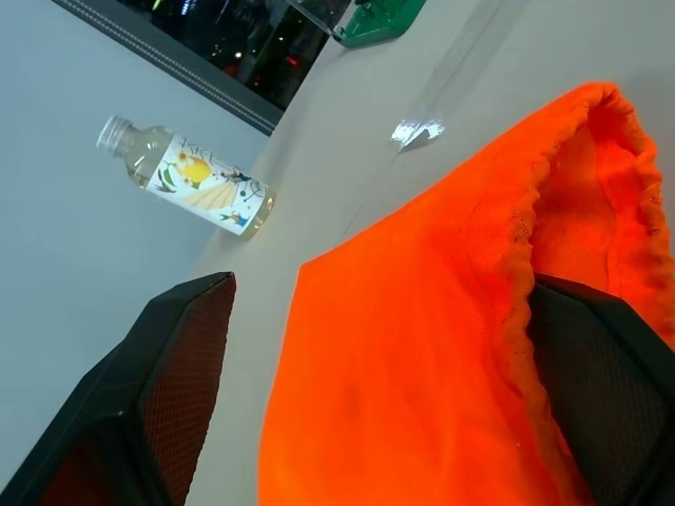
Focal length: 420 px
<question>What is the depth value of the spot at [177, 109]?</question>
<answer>71.5 cm</answer>
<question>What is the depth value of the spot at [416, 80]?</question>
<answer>28.8 cm</answer>
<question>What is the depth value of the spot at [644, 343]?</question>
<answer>6.5 cm</answer>
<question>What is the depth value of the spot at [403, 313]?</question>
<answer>13.3 cm</answer>
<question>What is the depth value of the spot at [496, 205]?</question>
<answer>9.5 cm</answer>
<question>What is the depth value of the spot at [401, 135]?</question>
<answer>27.1 cm</answer>
